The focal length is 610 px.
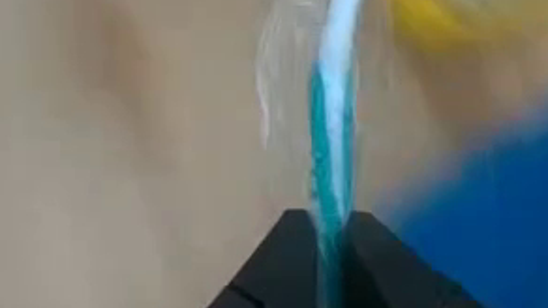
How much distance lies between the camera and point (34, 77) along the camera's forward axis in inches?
9.94

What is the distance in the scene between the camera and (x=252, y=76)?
25.8 centimetres

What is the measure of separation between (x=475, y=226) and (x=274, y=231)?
0.525 ft

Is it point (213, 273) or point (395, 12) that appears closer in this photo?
point (213, 273)

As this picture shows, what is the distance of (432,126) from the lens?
25.6 cm

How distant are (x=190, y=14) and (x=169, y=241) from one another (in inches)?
3.84

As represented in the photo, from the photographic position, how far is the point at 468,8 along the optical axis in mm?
260

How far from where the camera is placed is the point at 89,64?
10.04 inches

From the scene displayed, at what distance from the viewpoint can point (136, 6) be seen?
0.26 metres

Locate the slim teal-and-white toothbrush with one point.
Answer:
(334, 38)

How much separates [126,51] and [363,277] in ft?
0.65

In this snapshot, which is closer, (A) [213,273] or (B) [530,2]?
(A) [213,273]

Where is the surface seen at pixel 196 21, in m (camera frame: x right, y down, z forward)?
(-0.034, -0.057, 0.262)

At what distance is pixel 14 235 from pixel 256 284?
19.0 centimetres

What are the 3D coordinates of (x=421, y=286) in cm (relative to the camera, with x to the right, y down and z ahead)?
(1.8, 1.6, 7.6)

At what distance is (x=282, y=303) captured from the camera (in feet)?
0.23

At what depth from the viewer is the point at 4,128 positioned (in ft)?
0.81
